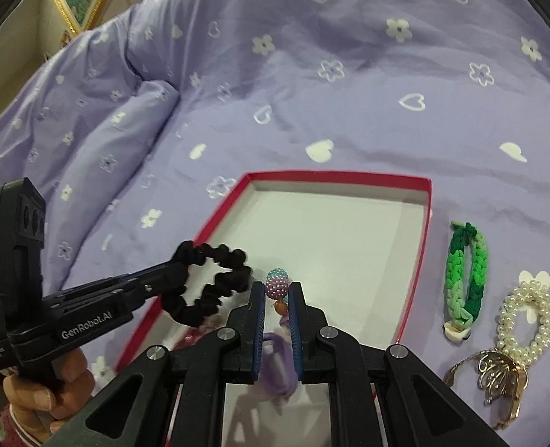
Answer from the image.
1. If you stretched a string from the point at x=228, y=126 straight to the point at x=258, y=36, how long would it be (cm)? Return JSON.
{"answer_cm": 19.0}
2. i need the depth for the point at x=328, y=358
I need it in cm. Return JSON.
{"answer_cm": 6.5}
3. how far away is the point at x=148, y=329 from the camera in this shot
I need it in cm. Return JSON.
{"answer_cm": 19.8}
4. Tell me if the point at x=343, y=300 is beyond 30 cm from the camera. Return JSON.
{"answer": false}
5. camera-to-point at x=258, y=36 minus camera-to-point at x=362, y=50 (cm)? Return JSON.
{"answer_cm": 5.7}
